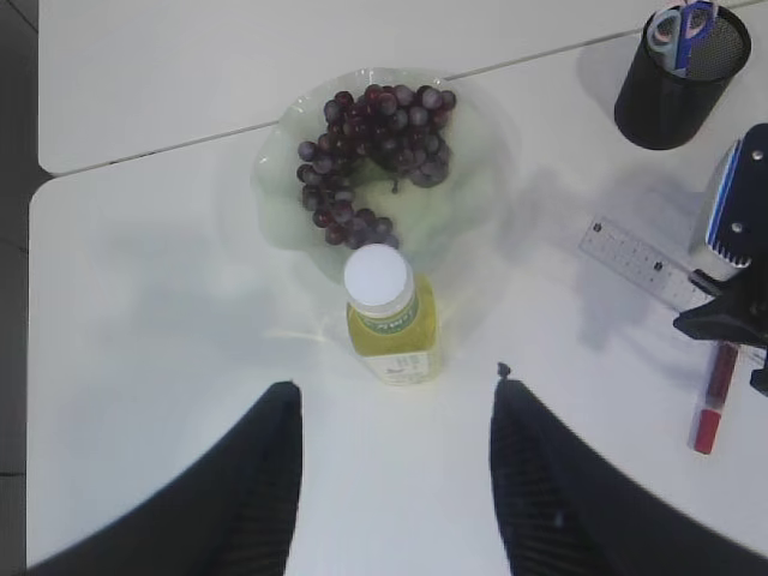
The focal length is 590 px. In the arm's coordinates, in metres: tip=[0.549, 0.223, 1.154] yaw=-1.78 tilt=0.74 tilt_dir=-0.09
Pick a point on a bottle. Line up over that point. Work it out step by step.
Bottle: pixel (390, 309)
Going straight down, the gripper lands at: (441, 479)
Gap right in the picture ≈ -0.022 m
Gap up in the picture ≈ 0.086 m
Picture right, in the arm's axes = (cos(yaw), sin(yaw)) = (cos(-1.78), sin(-1.78)) = (-0.208, -0.978)
Picture up, in the arm's axes = (-sin(yaw), cos(yaw)) = (0.978, -0.208)
Move = gap right × picture right + gap up × picture up = -0.022 × (-0.208, -0.978) + 0.086 × (0.978, -0.208) = (0.089, 0.004) m
Goal = tip + move = (0.549, 0.223) + (0.089, 0.004) = (0.638, 0.227) m
Length of the move = √(0.089² + 0.004²) = 0.089 m
Lined up before the move (within 0.02 m)? 0.089 ≥ 0.02, so no
